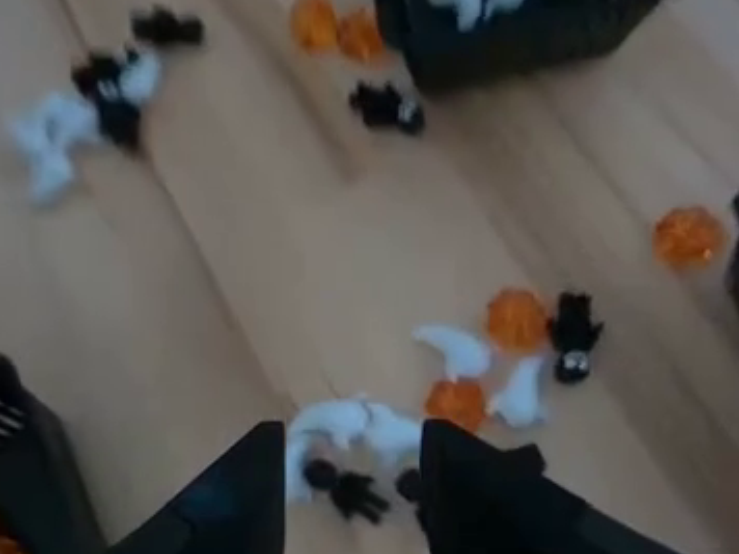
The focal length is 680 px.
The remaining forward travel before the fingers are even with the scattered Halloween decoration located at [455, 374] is 14.5 centimeters.
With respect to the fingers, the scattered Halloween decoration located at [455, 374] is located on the right.
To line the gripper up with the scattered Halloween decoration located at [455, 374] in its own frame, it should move 5.4 centimeters to the right and 5.5 centimeters down.
